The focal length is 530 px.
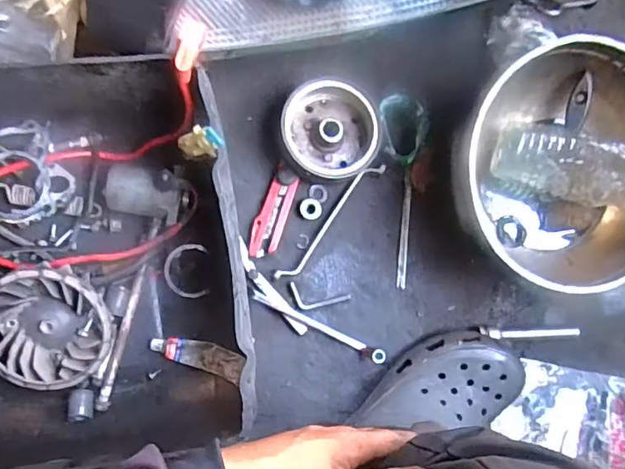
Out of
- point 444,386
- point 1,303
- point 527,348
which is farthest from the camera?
point 527,348

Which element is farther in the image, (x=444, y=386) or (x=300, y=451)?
(x=444, y=386)

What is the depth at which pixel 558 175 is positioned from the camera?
59.8cm

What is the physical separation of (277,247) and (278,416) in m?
0.198

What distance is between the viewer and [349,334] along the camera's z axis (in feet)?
2.017

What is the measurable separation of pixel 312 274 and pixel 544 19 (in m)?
0.387

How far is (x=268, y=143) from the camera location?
622mm

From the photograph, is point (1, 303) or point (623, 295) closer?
point (1, 303)

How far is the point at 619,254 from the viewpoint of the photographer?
0.583m

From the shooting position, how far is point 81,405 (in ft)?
1.814

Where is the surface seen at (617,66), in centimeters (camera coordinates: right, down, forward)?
(32.3, -17.3, 60.0)

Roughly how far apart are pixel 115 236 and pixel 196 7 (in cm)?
25.1

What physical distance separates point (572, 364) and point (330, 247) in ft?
1.079

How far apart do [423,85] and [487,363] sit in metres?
0.322

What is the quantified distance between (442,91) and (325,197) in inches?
6.97

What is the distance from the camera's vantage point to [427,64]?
63.6 cm

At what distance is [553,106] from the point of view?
669mm

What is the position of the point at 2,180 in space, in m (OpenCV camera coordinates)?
(-0.334, -0.055, 0.580)

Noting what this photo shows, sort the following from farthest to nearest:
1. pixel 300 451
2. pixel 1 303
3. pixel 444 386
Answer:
pixel 444 386 → pixel 1 303 → pixel 300 451

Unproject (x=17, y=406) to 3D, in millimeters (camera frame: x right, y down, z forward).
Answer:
(-325, 190, 562)

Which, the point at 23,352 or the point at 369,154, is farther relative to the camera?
the point at 369,154

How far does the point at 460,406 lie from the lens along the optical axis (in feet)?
1.864

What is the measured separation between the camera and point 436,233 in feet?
2.065
